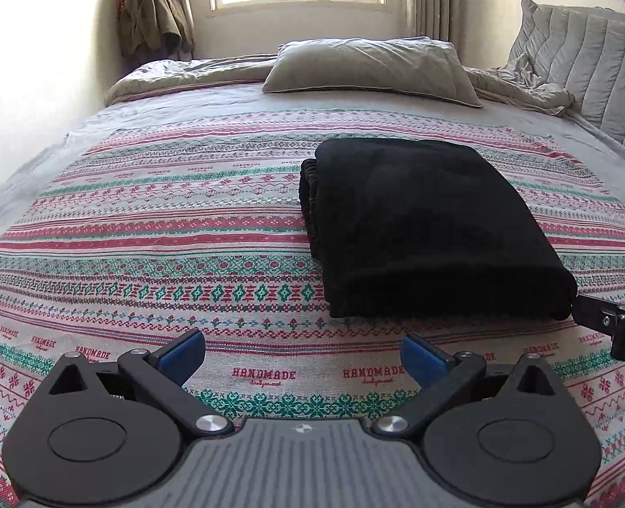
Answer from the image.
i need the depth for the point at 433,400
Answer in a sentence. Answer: The picture puts the point at 433,400 at a depth of 2.7 in.
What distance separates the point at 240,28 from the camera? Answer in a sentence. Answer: In this image, the depth of the point at 240,28 is roughly 73.2 in.
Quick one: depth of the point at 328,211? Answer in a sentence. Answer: The estimated depth of the point at 328,211 from the camera is 9.3 in.
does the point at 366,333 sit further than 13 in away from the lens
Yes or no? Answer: no
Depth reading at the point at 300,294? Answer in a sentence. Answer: Along the camera's viewing axis, the point at 300,294 is 9.3 in out.
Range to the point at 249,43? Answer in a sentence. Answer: The point at 249,43 has a depth from the camera of 76.7 in.
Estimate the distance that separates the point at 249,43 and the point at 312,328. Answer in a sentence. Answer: Measured in 3D, the distance from the point at 249,43 to the point at 312,328 is 97.4 in.
